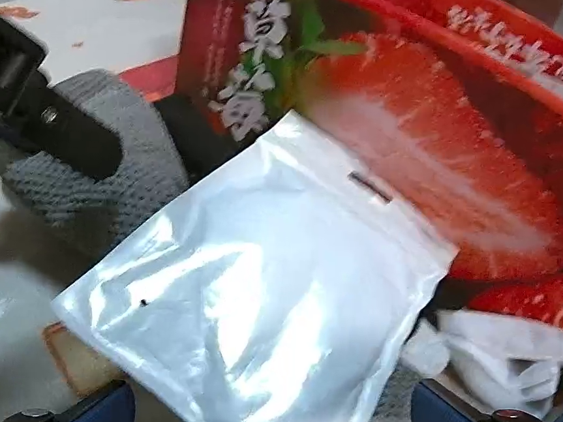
Q: To tow the red strawberry box at (460, 140) closer to the centre of the photo, which side of it should the rope be tied to, left or right? Answer in JSON.
A: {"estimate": "left"}
Q: Pushing it away from the image centre, which direction does the red strawberry box at (460, 140) go: right or left? Answer in JSON.
A: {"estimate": "right"}
